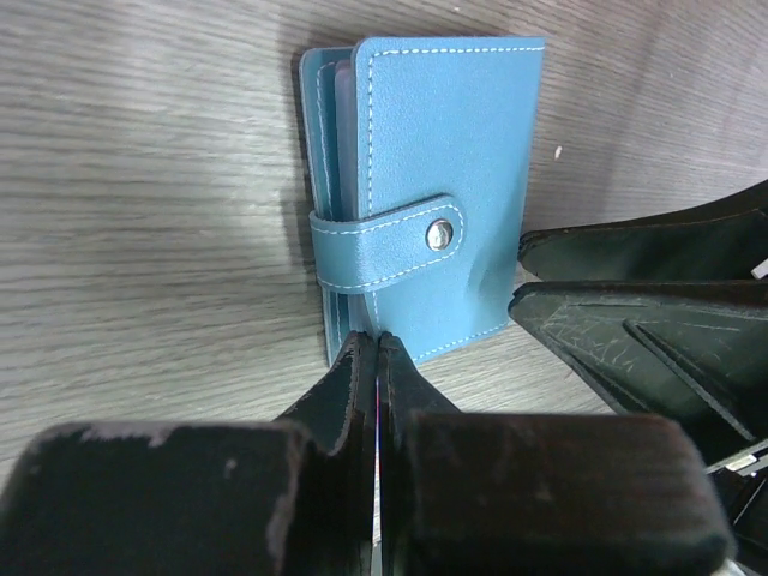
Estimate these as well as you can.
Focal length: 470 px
Input: What's the lateral misalignment of the blue card holder located at (x=420, y=123) relative to the jaws? (Unit: centimeters) Count right as positive.
Output: 1.3
Input: How far away does the blue card holder located at (x=420, y=123) sit from the point where this was shot? (Unit: centimeters)
Output: 12.2
